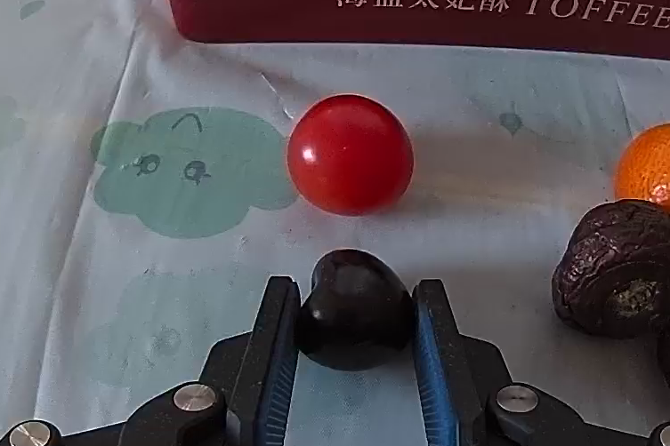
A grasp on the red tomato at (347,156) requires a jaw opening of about 3.0 centimetres.
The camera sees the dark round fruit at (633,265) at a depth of 10.3 centimetres.
